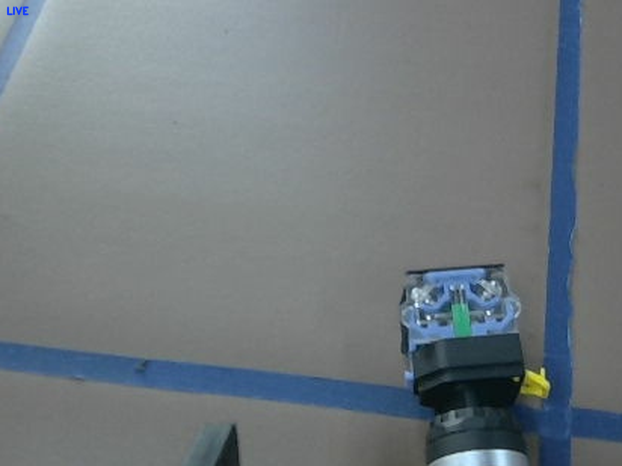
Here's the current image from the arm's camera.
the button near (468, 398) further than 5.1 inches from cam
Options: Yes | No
Yes
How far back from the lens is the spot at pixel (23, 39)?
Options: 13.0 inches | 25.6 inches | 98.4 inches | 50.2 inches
13.0 inches
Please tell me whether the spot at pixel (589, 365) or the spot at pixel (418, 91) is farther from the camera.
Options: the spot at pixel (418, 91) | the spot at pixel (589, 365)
the spot at pixel (418, 91)
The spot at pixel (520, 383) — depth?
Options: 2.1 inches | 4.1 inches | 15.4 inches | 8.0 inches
8.0 inches
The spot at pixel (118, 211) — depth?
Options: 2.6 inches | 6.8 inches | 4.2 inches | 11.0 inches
11.0 inches
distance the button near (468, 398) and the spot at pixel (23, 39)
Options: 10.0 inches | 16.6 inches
10.0 inches
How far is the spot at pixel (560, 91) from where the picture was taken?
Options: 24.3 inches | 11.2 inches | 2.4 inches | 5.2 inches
11.2 inches
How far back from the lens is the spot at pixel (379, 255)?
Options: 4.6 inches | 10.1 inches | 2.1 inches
10.1 inches
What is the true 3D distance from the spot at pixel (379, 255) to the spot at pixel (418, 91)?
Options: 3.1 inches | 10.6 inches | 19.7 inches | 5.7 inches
3.1 inches
